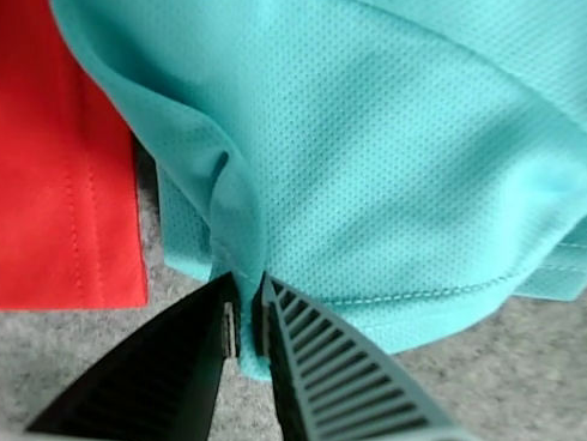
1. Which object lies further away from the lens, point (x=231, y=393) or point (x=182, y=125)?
Point (x=231, y=393).
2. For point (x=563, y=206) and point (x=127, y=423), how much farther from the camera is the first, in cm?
4.9 centimeters.
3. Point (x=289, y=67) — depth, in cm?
11.9 centimeters.
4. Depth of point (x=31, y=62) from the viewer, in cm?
11.9 centimeters.
